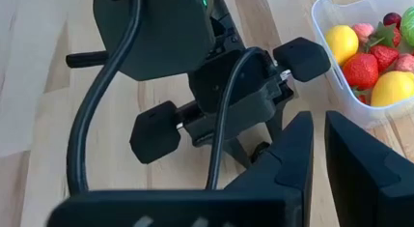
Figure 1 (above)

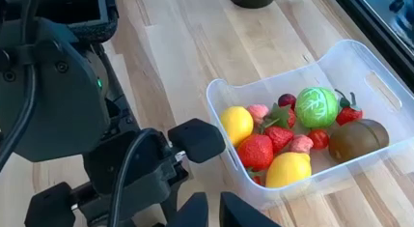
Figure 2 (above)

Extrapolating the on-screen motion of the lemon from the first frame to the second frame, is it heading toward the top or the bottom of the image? the bottom
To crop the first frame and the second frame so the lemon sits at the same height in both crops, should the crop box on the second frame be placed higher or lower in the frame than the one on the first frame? lower
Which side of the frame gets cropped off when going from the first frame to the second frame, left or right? left
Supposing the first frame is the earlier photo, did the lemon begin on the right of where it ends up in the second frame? yes
